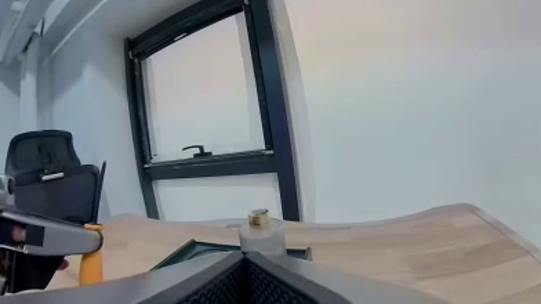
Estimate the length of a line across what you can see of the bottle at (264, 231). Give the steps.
Physical size ~ 6.1 cm
Edges: (239, 231), (283, 231)
Size in pixels = 283 - 239 = 44 px
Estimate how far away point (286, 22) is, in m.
0.858
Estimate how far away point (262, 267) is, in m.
0.089
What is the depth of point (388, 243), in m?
0.383
